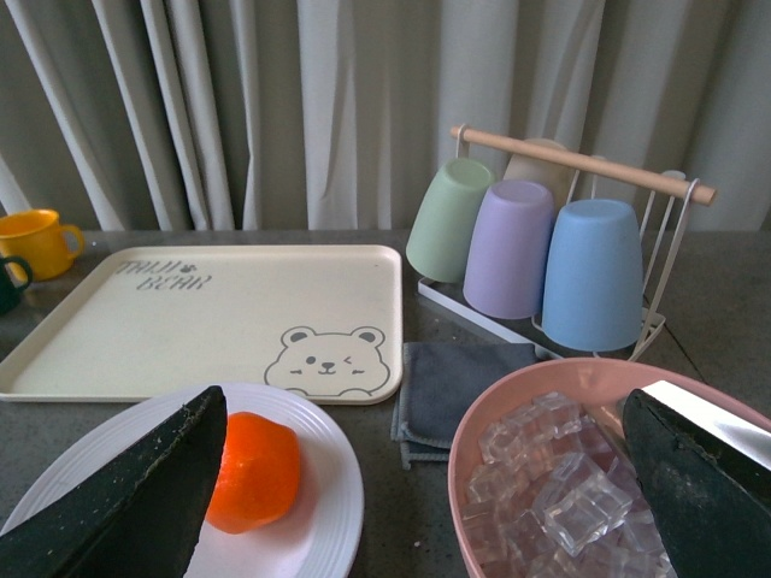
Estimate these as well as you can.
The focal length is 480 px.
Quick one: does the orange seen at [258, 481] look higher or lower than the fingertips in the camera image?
lower
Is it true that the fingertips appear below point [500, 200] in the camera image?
yes
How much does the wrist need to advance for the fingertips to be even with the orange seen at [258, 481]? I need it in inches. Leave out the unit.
4.4
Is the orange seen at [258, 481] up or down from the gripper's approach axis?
down
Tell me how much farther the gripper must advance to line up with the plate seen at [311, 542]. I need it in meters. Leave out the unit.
0.101
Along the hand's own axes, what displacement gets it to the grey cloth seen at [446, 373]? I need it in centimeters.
4.5 right; 20.6 down; 26.0 forward
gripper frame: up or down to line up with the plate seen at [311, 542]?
down
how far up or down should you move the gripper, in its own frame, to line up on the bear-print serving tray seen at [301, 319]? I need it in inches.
8.3 down
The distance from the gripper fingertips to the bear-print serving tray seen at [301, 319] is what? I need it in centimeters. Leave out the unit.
42.7
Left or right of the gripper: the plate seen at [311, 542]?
left
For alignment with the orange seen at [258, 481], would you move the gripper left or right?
left
